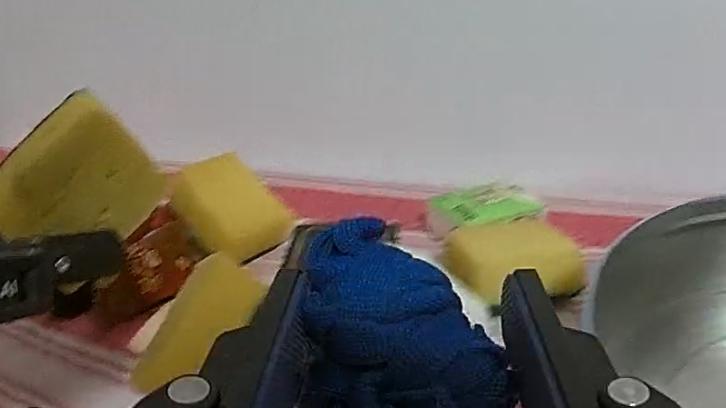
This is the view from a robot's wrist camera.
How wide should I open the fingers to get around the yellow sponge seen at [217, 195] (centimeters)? 7 centimeters.
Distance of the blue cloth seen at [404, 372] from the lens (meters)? 0.10 meters.
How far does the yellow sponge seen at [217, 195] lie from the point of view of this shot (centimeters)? 31 centimeters.
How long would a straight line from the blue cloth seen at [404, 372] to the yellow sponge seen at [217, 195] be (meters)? 0.23 meters.
